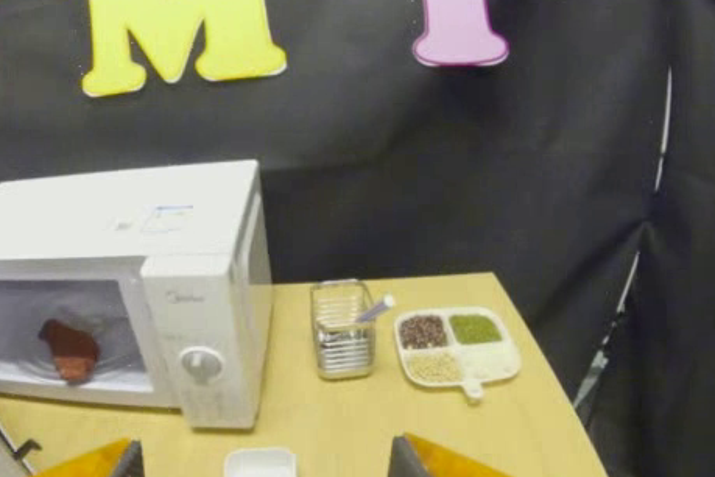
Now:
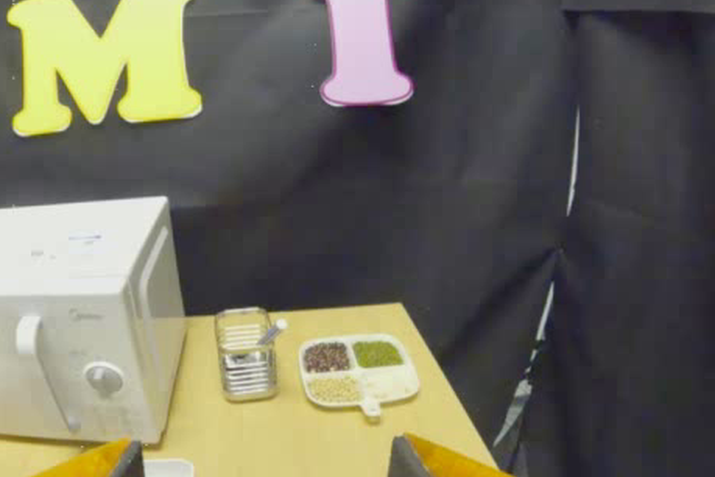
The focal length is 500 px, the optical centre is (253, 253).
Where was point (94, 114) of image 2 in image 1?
[170, 72]
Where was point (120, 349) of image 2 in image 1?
[220, 333]
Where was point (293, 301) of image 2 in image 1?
[386, 268]
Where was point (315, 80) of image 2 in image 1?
[407, 38]
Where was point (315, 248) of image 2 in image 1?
[405, 214]
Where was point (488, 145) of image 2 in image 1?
[581, 112]
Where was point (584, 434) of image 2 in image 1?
[657, 412]
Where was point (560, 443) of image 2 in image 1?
[631, 420]
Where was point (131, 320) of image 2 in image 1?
[231, 302]
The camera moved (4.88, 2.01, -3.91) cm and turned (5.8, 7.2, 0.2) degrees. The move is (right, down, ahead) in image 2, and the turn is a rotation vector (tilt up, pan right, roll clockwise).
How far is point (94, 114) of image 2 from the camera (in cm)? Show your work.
Same point in image 1: (170, 72)
Lens distortion: too large to triangulate
Estimated depth: about 88.9 cm
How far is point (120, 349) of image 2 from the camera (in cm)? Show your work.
Same point in image 1: (220, 333)
Lens distortion: too large to triangulate
Estimated depth: about 49.1 cm
